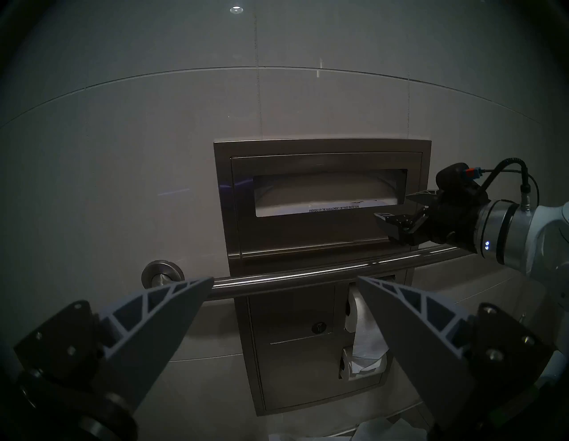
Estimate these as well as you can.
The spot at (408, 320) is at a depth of 6.9 cm.
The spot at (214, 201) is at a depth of 38.2 cm.
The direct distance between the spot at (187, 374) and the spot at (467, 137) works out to 89.6 cm.
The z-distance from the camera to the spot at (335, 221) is 43.6 cm.
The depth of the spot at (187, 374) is 48.3 cm.
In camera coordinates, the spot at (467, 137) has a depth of 44.3 cm.
